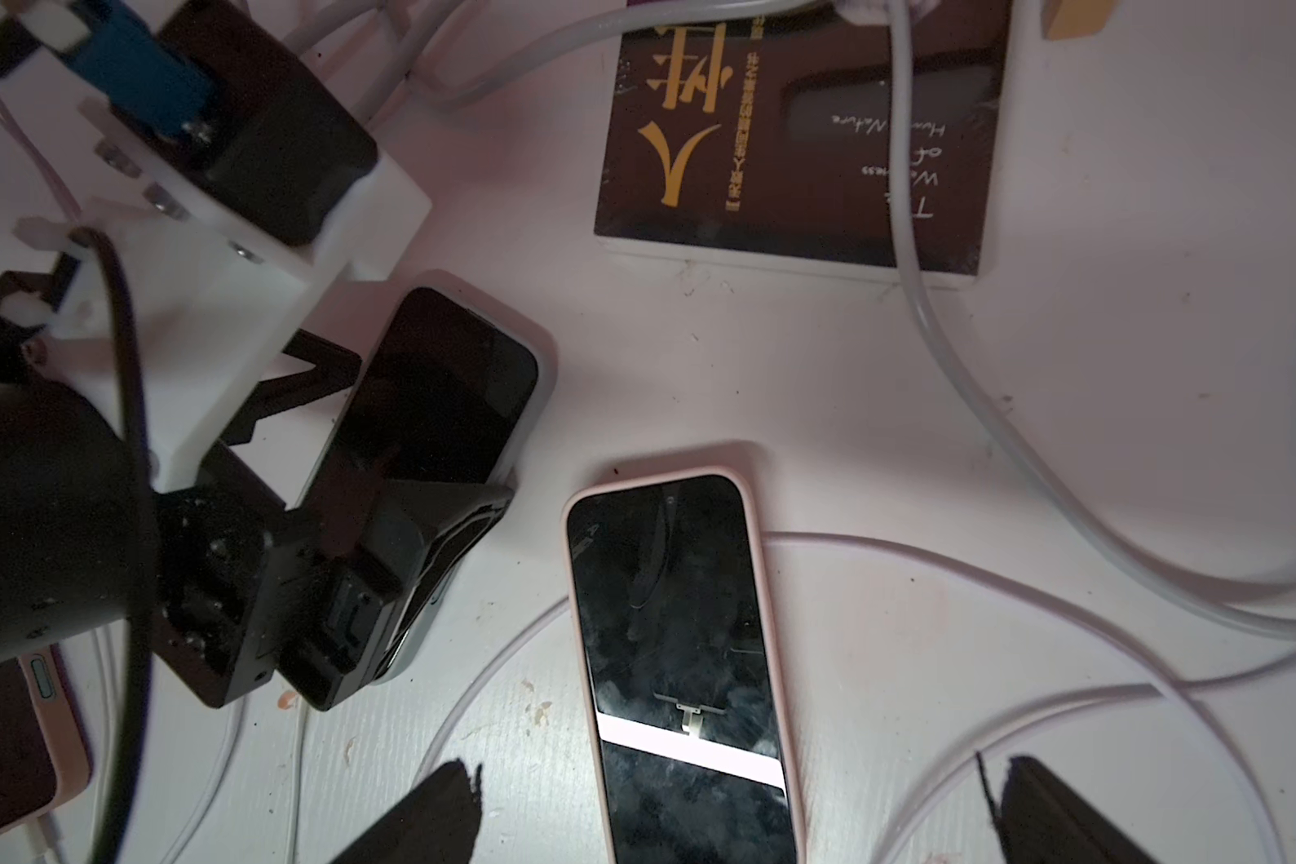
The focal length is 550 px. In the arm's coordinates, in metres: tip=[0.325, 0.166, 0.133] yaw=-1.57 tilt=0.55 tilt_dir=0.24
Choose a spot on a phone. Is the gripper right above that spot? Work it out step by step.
Phone: pixel (670, 603)
Going straight down, the gripper lands at: (774, 647)
Gap right in the image ~ -0.039 m
Gap up in the image ~ 0.014 m
Image right, in the arm's axes = (cos(yaw), sin(yaw)) = (cos(-1.57), sin(-1.57)) = (0.001, -1.000)
Image up, in the arm's axes = (-sin(yaw), cos(yaw)) = (1.000, 0.001)
Move = gap right * image right + gap up * image up = -0.039 * (0.001, -1.000) + 0.014 * (1.000, 0.001) = (0.014, 0.039) m
Goal = tip + move = (0.325, 0.166) + (0.014, 0.039) = (0.339, 0.205) m
Distance to move = sqrt(0.014**2 + 0.039**2) = 0.041 m
Lined up (within 0.02 m)? 0.041 >= 0.02, so no
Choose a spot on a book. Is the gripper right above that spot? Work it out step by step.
Book: pixel (747, 144)
Going straight down, the gripper lands at: (774, 647)
Gap right in the image ~ -0.010 m
Gap up in the image ~ 0.176 m
Image right, in the arm's axes = (cos(yaw), sin(yaw)) = (cos(-1.57), sin(-1.57)) = (0.001, -1.000)
Image up, in the arm's axes = (-sin(yaw), cos(yaw)) = (1.000, 0.001)
Move = gap right * image right + gap up * image up = -0.010 * (0.001, -1.000) + 0.176 * (1.000, 0.001) = (0.176, 0.010) m
Goal = tip + move = (0.325, 0.166) + (0.176, 0.010) = (0.501, 0.176) m
Distance to move = sqrt(0.176**2 + 0.010**2) = 0.176 m
Lined up (within 0.02 m)? 0.176 >= 0.02, so no
